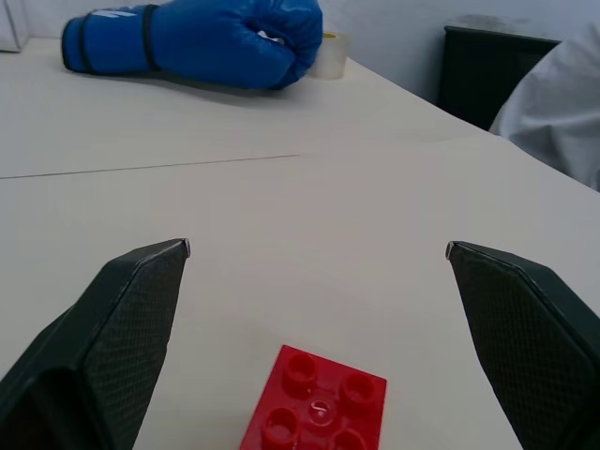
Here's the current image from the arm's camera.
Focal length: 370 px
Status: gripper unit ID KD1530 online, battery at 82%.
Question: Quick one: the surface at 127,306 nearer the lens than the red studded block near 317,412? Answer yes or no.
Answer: Yes

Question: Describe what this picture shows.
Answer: A red studded toy block sits on a pale tabletop between two dark gripper fingers, with a blue padded glove-like object and a roll of tape in the background.

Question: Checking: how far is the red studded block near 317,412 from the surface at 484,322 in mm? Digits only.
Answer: 52

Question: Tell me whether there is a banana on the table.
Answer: No, there is no banana on the table.

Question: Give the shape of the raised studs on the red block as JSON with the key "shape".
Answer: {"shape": "cylindrical"}

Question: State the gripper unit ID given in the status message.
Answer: The gripper unit ID is KD1530.

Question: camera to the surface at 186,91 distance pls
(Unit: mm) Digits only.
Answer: 432

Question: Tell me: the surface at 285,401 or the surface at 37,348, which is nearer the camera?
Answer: surface at 37,348

